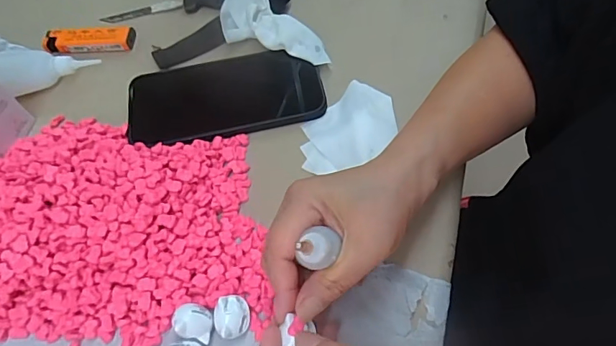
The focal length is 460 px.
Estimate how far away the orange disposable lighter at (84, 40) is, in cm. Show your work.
Endpoints: (42, 43), (136, 37)
Physical size ≈ 8.9 cm
Apparent size = sqrt((136 - 42)^2 + (43 - 37)^2) = 94 px
Depth = focal length * physical size / apparent size = 460 * 8.9 / 94 = 43.6 cm
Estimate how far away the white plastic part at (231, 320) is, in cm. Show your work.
Endpoints: (232, 294), (232, 340)
Physical size ≈ 2.9 cm
Apparent size = 340 - 294 = 46 px
Depth = focal length * physical size / apparent size = 460 * 2.9 / 46 = 29.0 cm
